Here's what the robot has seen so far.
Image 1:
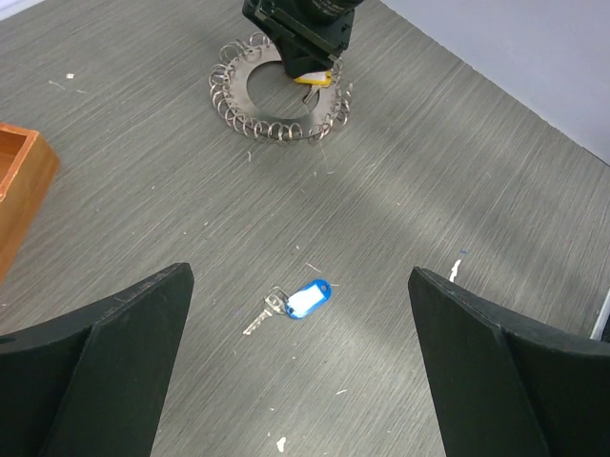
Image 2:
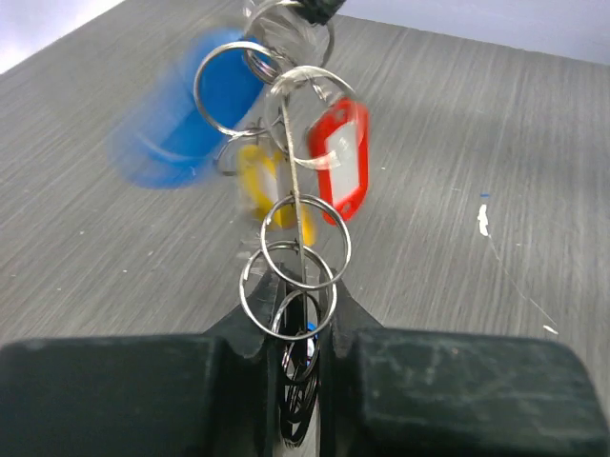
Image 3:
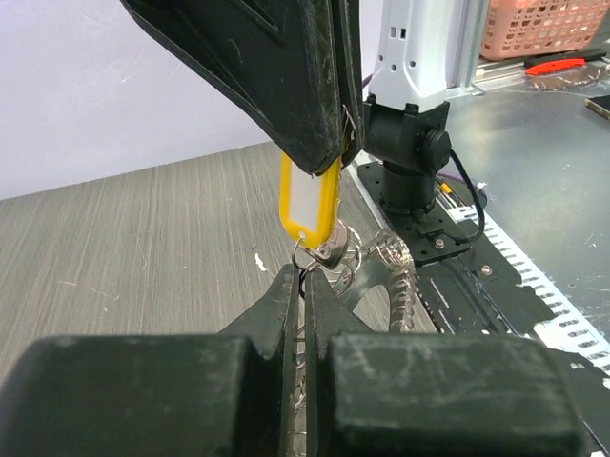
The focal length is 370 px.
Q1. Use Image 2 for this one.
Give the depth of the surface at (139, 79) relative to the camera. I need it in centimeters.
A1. 42.2

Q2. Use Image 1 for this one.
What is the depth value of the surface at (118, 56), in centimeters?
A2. 41.7

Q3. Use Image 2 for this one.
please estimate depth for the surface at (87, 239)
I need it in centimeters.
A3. 29.1

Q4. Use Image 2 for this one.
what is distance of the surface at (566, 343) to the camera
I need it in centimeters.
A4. 23.3

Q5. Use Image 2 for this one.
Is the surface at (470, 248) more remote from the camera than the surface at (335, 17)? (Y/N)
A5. N

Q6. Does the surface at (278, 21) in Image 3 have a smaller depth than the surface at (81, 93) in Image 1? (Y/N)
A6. Y

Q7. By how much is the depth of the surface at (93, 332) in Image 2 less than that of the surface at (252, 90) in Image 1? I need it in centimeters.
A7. 18.6

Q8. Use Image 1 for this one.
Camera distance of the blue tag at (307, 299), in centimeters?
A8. 34.6

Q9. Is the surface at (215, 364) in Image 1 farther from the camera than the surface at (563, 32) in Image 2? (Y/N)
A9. N

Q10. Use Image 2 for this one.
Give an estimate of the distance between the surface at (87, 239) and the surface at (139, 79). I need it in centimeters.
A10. 22.2

